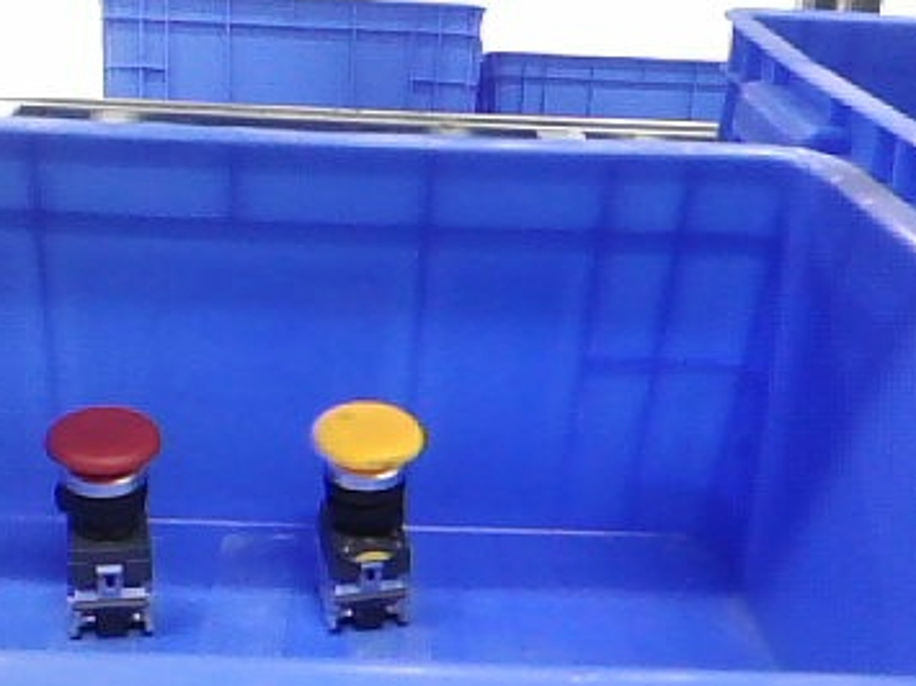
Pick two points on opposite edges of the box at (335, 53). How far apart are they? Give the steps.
Actual size ≈ 42.3 cm
Edge pixels: (104, 42), (478, 60)
Size in pixels = √((478 - 104)² + (60 - 42)²) = 374 px
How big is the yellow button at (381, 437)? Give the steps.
Actual size ≈ 3.8 cm
Edge pixels: (313, 437), (424, 437)
Size in pixels = 424 - 313 = 111 px
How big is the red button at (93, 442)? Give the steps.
Actual size ≈ 3.6 cm
Edge pixels: (47, 442), (158, 442)
Size in pixels = 158 - 47 = 111 px
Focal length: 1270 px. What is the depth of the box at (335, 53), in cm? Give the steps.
Distance = focal length · actual size / size in pixels = 1270 · 42.3 / 374 = 143.6 cm
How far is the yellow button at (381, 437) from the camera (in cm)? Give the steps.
Distance = focal length · actual size / size in pixels = 1270 · 3.8 / 111 = 43.5 cm
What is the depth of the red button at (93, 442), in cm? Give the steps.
Distance = focal length · actual size / size in pixels = 1270 · 3.6 / 111 = 41.2 cm
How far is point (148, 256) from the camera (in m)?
0.46
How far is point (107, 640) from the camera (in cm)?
46.0
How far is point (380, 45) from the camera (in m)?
1.45
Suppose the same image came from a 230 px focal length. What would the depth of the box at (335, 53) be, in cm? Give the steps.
Distance = focal length · actual size / size in pixels = 230 · 42.3 / 374 = 26.0 cm
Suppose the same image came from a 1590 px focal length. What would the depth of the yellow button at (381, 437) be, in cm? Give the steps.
Distance = focal length · actual size / size in pixels = 1590 · 3.8 / 111 = 54.4 cm
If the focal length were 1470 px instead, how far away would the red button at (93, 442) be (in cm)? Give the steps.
Distance = focal length · actual size / size in pixels = 1470 · 3.6 / 111 = 47.7 cm
